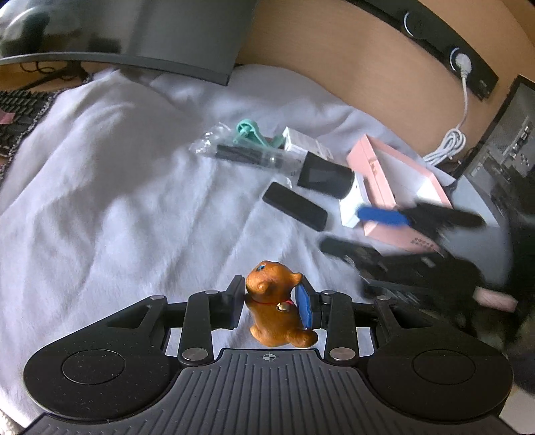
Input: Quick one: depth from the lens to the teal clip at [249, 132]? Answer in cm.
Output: 33.0 centimeters.
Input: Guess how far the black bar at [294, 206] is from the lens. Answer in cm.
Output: 30.5 centimeters.
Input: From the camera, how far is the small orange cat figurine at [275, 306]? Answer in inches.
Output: 4.8 inches.
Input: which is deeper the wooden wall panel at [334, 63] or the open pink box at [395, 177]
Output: The open pink box.
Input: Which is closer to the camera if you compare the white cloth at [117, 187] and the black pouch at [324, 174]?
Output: The white cloth.
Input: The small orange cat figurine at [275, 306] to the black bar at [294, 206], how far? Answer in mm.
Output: 195 millimeters.
